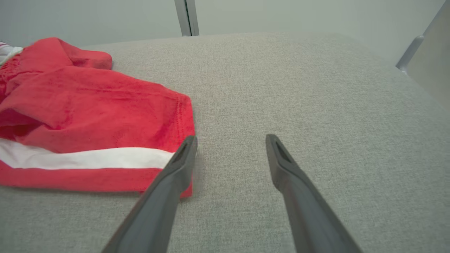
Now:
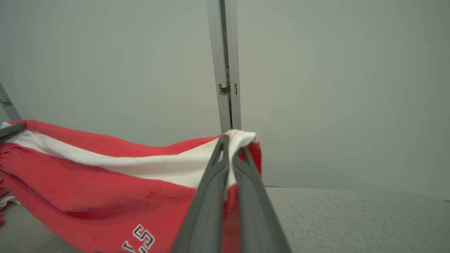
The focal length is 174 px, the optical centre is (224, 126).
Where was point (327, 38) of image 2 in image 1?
out of view
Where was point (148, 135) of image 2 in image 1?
[108, 26]
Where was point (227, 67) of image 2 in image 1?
out of view
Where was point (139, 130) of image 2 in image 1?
[97, 20]
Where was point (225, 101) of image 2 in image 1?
out of view
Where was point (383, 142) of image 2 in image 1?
[321, 14]
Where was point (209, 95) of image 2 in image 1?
out of view
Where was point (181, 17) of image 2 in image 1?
out of view
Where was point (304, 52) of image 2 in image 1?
out of view
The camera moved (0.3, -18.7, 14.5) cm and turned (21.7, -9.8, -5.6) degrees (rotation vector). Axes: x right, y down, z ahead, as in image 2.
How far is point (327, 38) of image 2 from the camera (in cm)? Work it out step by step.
Match in image 1: out of view, so can't triangulate
Estimated depth ~ 46.3 cm
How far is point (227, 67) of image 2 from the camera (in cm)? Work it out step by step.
Match in image 1: out of view, so can't triangulate
Estimated depth ~ 54.8 cm
